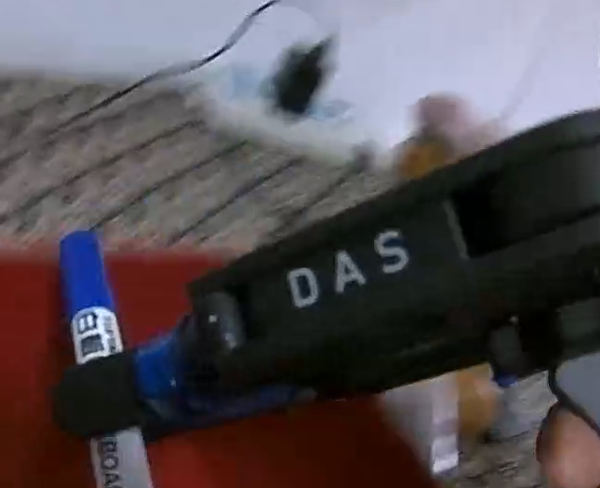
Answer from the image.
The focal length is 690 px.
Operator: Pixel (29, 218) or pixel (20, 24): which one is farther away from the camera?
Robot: Pixel (20, 24)
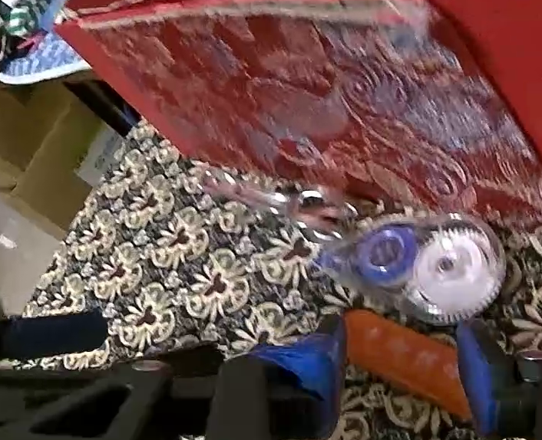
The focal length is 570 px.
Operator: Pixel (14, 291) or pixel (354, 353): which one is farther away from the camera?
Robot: Pixel (14, 291)
